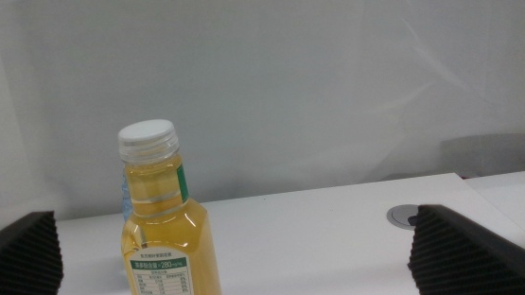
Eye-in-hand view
Query: Are my finger tips less than 90mm off from the yellow bottle? Format: JSON
Result: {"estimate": false}
